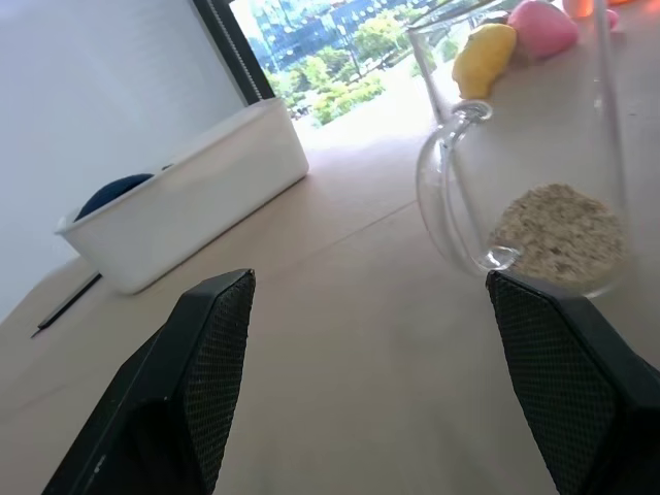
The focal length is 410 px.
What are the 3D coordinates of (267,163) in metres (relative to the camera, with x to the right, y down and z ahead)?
(-0.064, -0.085, 0.418)

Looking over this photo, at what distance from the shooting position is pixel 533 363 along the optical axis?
8.1 cm

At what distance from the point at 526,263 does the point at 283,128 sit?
1.014 feet

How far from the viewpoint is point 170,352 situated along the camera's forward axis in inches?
2.53

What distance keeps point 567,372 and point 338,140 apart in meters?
0.501

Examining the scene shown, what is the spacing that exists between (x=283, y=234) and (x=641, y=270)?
0.811 feet

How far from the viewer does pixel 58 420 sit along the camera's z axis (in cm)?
25.4

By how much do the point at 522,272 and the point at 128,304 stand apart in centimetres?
32.8

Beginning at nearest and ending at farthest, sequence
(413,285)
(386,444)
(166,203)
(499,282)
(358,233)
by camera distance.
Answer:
(499,282), (386,444), (413,285), (358,233), (166,203)

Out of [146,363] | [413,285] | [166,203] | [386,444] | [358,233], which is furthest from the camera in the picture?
[166,203]

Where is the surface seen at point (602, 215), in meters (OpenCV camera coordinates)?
(0.107, -0.013, 0.163)

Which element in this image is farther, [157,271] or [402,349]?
[157,271]

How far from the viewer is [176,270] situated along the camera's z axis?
15.11 inches

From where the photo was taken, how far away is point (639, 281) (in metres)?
0.147

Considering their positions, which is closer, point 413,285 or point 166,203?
point 413,285

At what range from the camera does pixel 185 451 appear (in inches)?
2.41

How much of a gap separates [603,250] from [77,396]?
0.307m

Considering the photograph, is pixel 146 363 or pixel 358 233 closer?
pixel 146 363

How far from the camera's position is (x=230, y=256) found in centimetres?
35.5

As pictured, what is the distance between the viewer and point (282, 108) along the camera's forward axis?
1.356ft

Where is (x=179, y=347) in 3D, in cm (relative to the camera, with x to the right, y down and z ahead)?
(-2.4, 1.6, 6.5)

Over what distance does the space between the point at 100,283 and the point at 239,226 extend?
0.180m

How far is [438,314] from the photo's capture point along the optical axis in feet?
0.584
